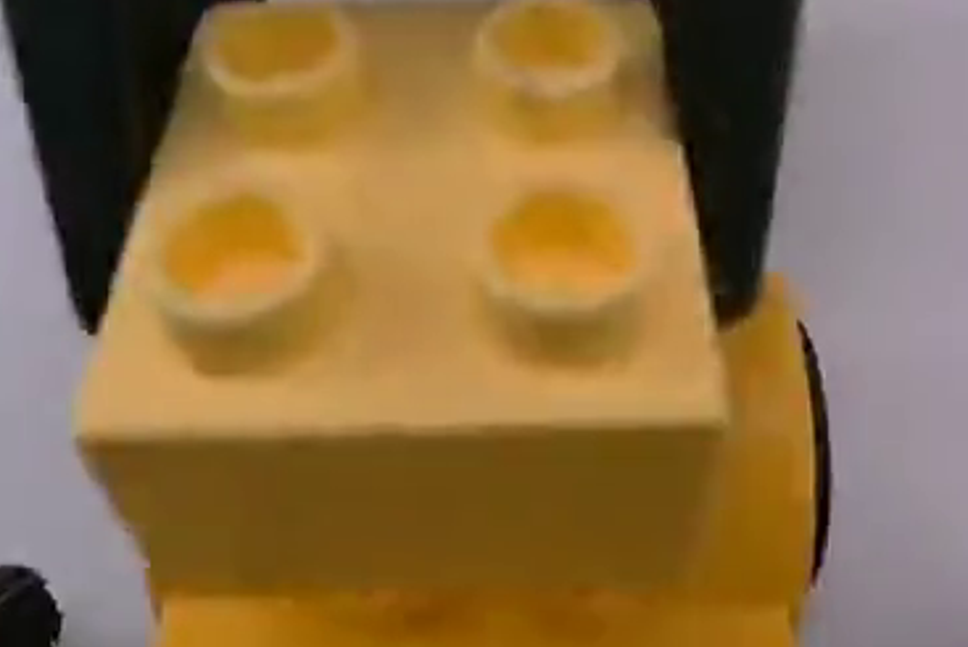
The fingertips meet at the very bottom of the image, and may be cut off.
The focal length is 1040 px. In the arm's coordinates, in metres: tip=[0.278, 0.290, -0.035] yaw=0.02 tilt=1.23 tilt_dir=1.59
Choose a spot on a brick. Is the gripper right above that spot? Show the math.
Brick: at (412, 363)
Where the gripper would land: (540, 621)
Gap right in the picture ≈ -0.006 m
Gap up in the picture ≈ -0.009 m (measured parallel to the ground, though from here the point appears above the landing spot)
Picture right, in the arm's axes = (cos(yaw), sin(yaw)) = (cos(0.02), sin(0.02)) = (1.000, 0.020)
Picture up, in the arm's axes = (-sin(yaw), cos(yaw)) = (-0.020, 1.000)
Move = gap right · picture right + gap up · picture up = -0.006 · (1.000, 0.020) + (-0.009) · (-0.020, 1.000) = (-0.006, -0.009) m
Target = tip + move = (0.278, 0.290) + (-0.006, -0.009) = (0.272, 0.281) m
Length of the move = √((-0.006)² + (-0.009)²) = 0.011 m
Lined up (within 0.02 m)? 0.011 < 0.02, so yes
